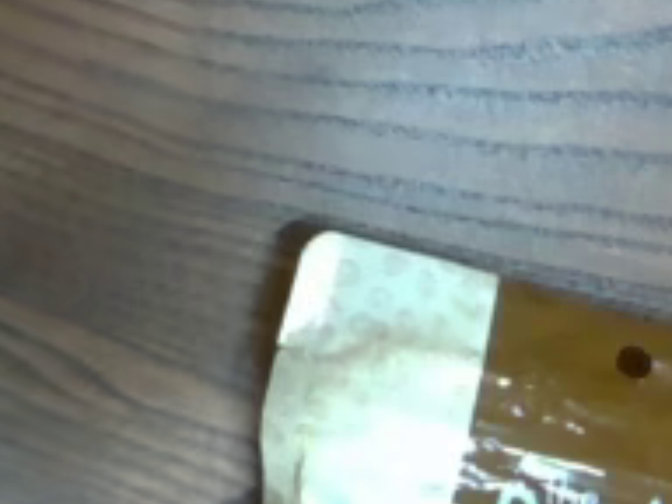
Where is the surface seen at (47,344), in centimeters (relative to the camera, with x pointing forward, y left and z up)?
(27.0, 7.0, -2.3)

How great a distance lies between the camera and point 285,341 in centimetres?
25.8

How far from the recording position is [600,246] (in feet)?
0.937

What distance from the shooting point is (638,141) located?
0.926 ft

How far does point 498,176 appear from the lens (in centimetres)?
27.9

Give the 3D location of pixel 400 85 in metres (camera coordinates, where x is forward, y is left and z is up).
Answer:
(0.272, -0.013, 0.038)

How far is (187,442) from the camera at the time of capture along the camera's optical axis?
28.0cm

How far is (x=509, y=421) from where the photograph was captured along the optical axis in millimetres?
258

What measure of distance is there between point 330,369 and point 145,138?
6.8 centimetres

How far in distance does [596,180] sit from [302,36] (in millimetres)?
76

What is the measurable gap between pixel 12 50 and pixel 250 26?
56 mm

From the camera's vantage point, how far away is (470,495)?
25.5 cm

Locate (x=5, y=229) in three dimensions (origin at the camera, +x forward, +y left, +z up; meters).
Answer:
(0.264, 0.079, 0.005)

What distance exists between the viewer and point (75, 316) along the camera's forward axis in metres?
0.270

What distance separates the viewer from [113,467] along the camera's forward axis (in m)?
0.278

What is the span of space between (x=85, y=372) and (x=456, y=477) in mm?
89

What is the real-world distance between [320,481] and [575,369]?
6.1 cm
